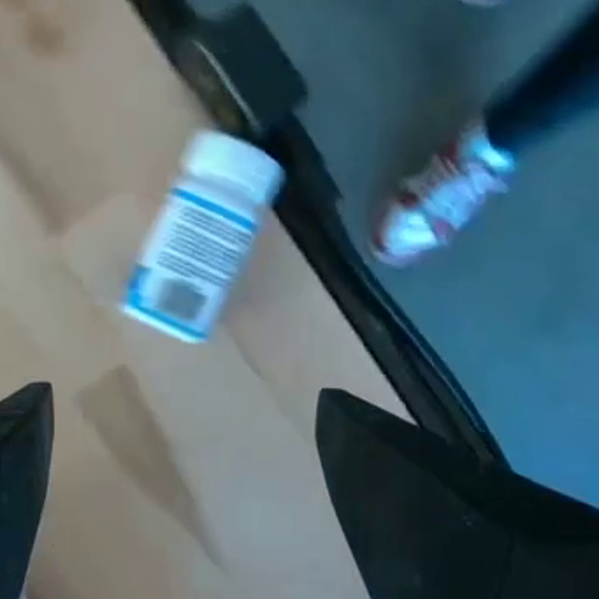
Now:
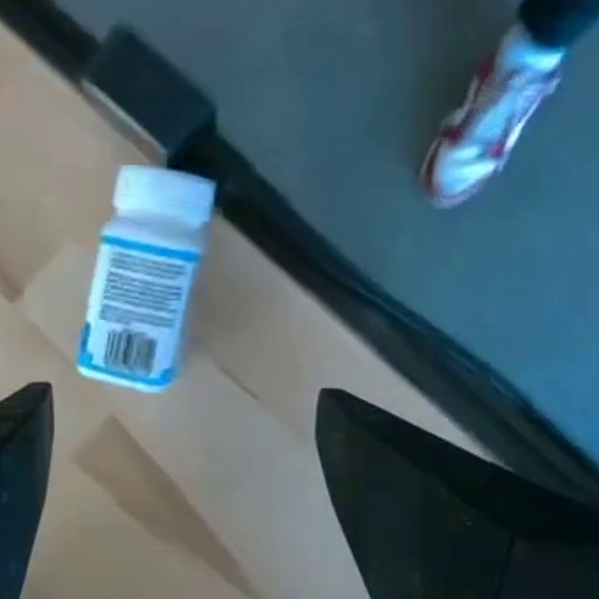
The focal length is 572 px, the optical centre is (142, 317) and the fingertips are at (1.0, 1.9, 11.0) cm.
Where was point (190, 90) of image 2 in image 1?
[293, 72]
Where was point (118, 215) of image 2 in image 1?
[191, 174]
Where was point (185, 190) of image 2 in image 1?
[259, 166]
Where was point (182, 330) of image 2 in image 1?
[228, 292]
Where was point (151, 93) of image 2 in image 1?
[258, 68]
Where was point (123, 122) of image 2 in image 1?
[223, 88]
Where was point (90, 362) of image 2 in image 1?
[138, 304]
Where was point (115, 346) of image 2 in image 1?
[167, 293]
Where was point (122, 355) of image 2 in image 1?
[172, 303]
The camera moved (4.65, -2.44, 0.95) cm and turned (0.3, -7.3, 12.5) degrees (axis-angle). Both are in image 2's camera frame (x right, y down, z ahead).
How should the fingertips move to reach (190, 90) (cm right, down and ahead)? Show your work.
Same point in image 1: (293, 72)
Lens distortion: small
Without the rotation = (293, 72) rotated by (-0.3, 7.3, -12.5) degrees = (314, 31)
Parallax in x = 314 - 190 = 124 px
Pixels from centre = 314 - 142 = 172 px
Depth = (focal length * move right - pixels from centre * move ahead) / parallax = (572 * 4.65 - 172 * 0.95) / 124 = (2659.8 - 163.4) / 124 = 2496.4 / 124 = 20.1 cm
Right of the camera = (x - centre x) * depth / focal length = (190 - 142) * 20.1 / 572 = 1.7 cm
Down from the camera = (y - centre y) * depth / focal length = (90 - 317) * 20.1 / 572 = -8.0 cm
From the fingertips = (right, down, depth) - fingertips = (1.7, -8.0, 20.1) - (1.0, 1.9, 11.0) = (0.7, -9.9, 9.1) cm
If I closed now, would that point be between the fingertips? no
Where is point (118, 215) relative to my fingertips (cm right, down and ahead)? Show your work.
Same point in image 1: (191, 174)
Lens distortion: small
Without the rotation = (191, 174) rotated by (-0.3, 7.3, -12.5) degrees = (232, 160)
Parallax in x = 232 - 118 = 114 px
Pixels from centre = 232 - 142 = 90 px
Depth = (focal length * move right - pixels from centre * move ahead) / parallax = (572 * 4.65 - 90 * 0.95) / 114 = (2659.8 - 85.5) / 114 = 2574.3 / 114 = 22.6 cm
Right of the camera = (x - centre x) * depth / focal length = (118 - 142) * 22.6 / 572 = -0.9 cm
Down from the camera = (y - centre y) * depth / focal length = (215 - 317) * 22.6 / 572 = -4.0 cm
From the fingertips = (right, down, depth) - fingertips = (-0.9, -4.0, 22.6) - (1.0, 1.9, 11.0) = (-1.9, -5.9, 11.6) cm
If I closed now, would that point be between the fingertips? no
